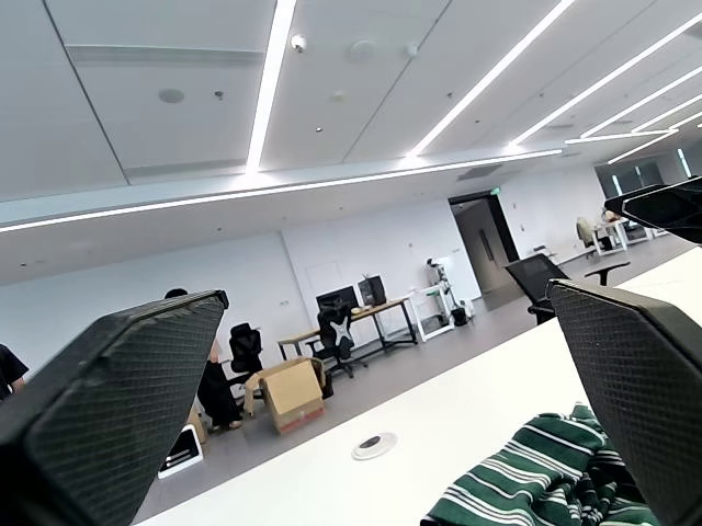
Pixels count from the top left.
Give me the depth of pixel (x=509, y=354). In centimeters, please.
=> 67.2 centimeters, roughly.
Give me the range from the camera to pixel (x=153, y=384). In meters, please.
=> 0.065 meters.
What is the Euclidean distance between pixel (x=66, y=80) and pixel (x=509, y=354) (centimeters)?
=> 277.8 centimeters
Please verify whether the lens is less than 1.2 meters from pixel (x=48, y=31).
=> no
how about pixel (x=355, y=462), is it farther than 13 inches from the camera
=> yes
